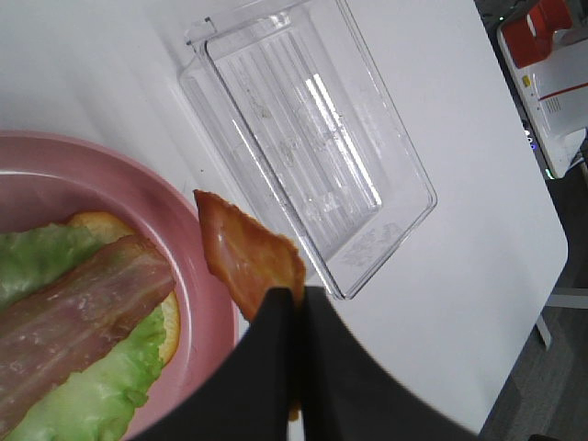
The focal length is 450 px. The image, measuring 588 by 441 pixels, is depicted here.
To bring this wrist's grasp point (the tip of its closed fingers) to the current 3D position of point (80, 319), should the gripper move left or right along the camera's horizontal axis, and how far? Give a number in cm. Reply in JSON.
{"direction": "left", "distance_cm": 9.8}

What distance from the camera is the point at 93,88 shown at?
0.267 m

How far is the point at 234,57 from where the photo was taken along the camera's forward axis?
12.95 inches

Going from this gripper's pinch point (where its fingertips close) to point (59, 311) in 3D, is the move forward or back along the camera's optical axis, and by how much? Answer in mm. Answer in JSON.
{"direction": "forward", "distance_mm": 87}

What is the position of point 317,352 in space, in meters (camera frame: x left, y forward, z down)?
(-0.005, 0.085, 0.028)

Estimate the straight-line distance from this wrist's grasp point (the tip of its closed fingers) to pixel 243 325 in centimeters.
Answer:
18.5

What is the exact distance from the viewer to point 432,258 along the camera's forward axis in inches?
17.30

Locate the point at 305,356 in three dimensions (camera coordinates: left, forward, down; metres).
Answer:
(-0.003, 0.096, 0.033)

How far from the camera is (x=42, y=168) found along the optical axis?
233mm

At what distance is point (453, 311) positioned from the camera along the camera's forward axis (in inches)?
17.66

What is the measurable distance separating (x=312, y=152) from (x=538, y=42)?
162.9cm

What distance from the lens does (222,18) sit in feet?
1.064

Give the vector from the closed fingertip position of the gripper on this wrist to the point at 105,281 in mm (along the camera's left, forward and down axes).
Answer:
(90, 100, 8)

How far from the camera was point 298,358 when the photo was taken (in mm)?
107

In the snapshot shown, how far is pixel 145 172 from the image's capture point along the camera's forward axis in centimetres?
24.4

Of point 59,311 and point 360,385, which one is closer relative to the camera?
point 360,385

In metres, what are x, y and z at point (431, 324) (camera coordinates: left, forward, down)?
(-0.130, 0.426, 0.116)

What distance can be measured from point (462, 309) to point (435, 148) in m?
0.164

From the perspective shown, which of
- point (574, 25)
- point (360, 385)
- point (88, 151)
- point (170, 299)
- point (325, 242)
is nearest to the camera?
point (360, 385)

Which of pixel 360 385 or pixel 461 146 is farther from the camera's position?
pixel 461 146

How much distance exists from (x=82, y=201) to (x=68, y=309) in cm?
6.2

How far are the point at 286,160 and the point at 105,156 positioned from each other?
14.4 cm

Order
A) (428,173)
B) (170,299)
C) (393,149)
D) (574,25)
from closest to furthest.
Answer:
1. (170,299)
2. (393,149)
3. (428,173)
4. (574,25)

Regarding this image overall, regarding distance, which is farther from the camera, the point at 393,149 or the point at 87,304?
the point at 393,149

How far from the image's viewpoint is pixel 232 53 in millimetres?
328

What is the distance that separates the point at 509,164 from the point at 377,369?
0.535 metres

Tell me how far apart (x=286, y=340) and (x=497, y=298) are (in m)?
0.471
